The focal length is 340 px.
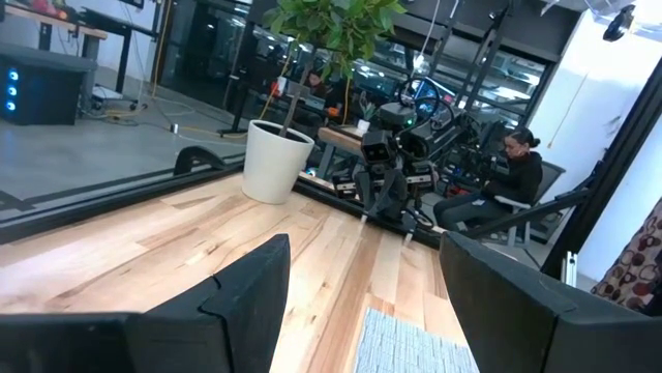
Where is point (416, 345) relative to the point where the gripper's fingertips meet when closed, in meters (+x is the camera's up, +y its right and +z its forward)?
(-0.169, 0.090, 0.294)

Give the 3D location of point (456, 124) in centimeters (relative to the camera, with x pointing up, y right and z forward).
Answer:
(15.0, 28.4, 77.4)

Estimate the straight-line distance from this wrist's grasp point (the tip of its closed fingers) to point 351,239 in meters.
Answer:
0.535

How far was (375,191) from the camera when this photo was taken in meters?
0.621

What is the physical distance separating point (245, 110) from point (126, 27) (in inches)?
51.47

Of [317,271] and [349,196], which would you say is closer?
[317,271]

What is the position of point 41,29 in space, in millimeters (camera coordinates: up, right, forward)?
(1213, -2214, 2515)

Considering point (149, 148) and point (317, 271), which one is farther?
point (149, 148)

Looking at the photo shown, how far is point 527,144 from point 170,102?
3.896 metres

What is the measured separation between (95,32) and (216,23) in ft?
5.739

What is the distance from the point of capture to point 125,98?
324.2 centimetres

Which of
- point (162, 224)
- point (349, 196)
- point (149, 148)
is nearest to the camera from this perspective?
point (162, 224)

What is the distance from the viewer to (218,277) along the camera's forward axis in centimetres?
7.5

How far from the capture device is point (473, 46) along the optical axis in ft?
13.150

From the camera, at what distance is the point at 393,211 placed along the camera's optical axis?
75.9cm

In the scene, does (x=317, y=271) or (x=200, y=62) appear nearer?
(x=317, y=271)

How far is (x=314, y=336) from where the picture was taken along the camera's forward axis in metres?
0.362

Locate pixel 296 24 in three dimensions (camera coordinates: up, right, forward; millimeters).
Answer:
(260, -59, 525)

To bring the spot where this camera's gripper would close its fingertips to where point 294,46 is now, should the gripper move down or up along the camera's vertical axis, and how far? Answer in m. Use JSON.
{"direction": "up", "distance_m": 0.264}

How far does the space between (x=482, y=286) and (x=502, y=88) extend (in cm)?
468.2

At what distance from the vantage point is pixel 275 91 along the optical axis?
3.363 m

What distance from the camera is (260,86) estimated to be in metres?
3.674

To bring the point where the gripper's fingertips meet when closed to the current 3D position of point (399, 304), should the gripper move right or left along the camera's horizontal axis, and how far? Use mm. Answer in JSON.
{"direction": "right", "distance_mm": 84}

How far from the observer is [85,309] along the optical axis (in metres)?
0.294

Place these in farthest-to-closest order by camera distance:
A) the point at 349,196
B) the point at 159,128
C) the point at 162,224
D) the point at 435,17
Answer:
the point at 435,17 > the point at 159,128 > the point at 349,196 > the point at 162,224

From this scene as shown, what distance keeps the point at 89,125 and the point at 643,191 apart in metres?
5.030

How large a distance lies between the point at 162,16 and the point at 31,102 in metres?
1.621
